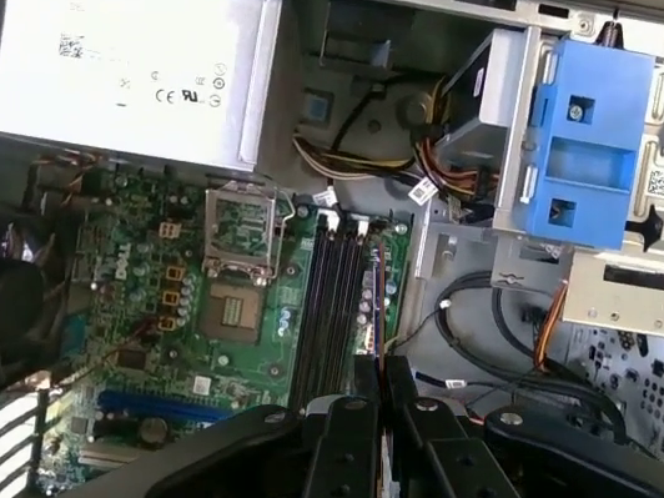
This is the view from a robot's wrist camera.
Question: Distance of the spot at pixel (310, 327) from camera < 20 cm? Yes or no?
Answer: No

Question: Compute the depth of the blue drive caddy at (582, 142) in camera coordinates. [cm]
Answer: Its depth is about 20.1 cm.

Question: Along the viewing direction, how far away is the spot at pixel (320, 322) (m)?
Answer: About 0.356 m.

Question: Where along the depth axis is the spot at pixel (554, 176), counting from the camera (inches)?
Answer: Close to 8.1 in.

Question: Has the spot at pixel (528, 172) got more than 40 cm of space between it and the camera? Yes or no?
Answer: No

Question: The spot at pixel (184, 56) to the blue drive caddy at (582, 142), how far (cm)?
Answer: Roughly 17.2 cm.

